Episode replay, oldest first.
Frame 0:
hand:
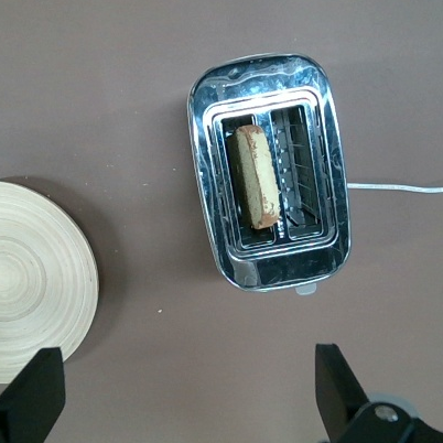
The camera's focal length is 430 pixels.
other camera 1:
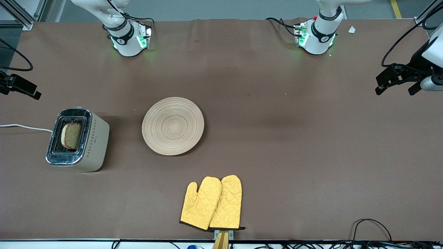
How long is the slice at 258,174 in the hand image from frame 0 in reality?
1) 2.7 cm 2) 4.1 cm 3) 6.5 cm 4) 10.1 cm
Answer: 4
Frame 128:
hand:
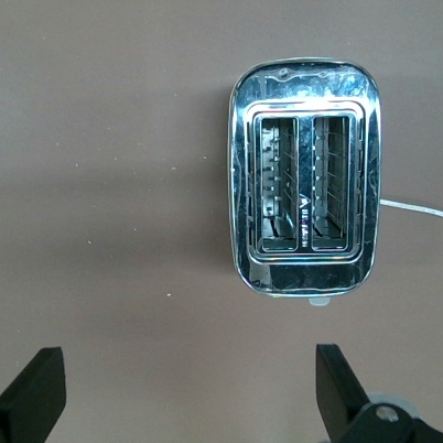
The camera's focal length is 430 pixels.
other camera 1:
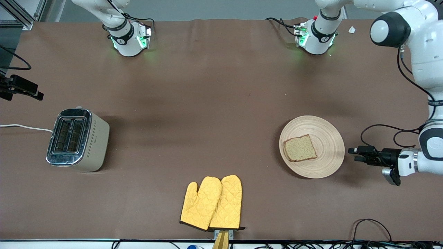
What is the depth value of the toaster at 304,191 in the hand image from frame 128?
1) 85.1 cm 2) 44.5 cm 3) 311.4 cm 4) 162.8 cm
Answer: 2
